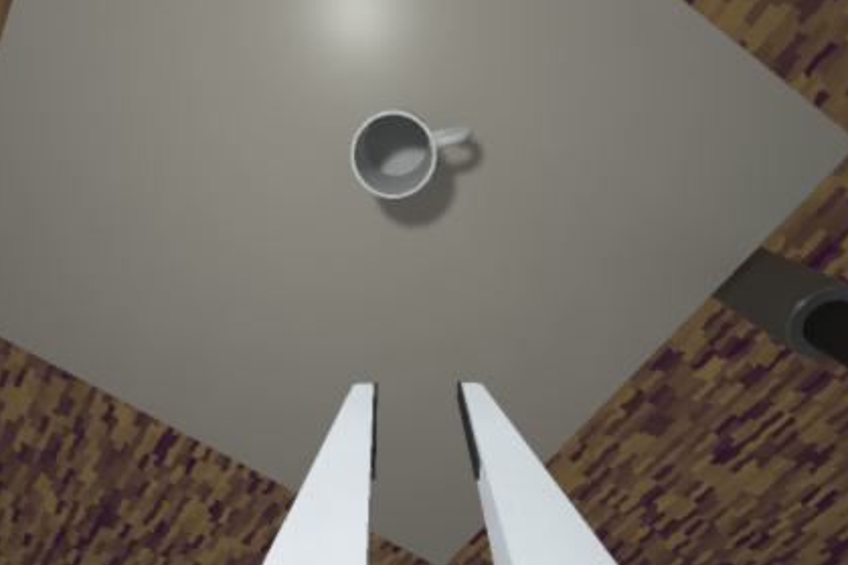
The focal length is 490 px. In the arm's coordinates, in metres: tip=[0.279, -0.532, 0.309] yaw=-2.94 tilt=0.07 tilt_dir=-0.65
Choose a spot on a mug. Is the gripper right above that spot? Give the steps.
Mug: pixel (399, 150)
Spot straight below the gripper: (410, 192)
Offset right in the picture ≈ -0.010 m
Offset up in the picture ≈ 0.024 m
Picture right, in the arm's axes = (cos(yaw), sin(yaw)) = (cos(-2.94), sin(-2.94)) = (-0.980, -0.200)
Picture up, in the arm's axes = (-sin(yaw), cos(yaw)) = (0.200, -0.980)
Move = offset right × picture right + offset up × picture up = -0.010 × (-0.980, -0.200) + 0.024 × (0.200, -0.980) = (0.015, -0.022) m
Target = tip + move = (0.279, -0.532) + (0.015, -0.022) = (0.294, -0.554) m
Distance to move = √(0.015² + (-0.022)²) = 0.027 m
Lined up (within 0.02 m)? 0.027 ≥ 0.02, so no
